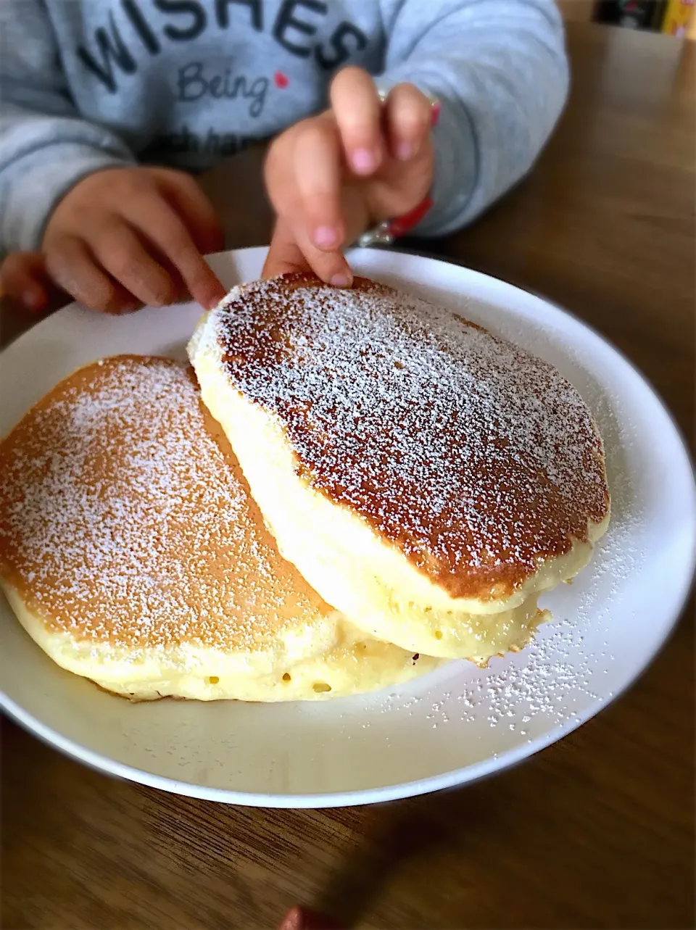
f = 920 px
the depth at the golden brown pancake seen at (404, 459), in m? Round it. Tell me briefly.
Roughly 0.25 m from the viewpoint.
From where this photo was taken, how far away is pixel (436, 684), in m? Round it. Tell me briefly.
It's roughly 0.25 m from the lens.
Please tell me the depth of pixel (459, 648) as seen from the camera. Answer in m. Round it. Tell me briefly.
That's 0.24 m.
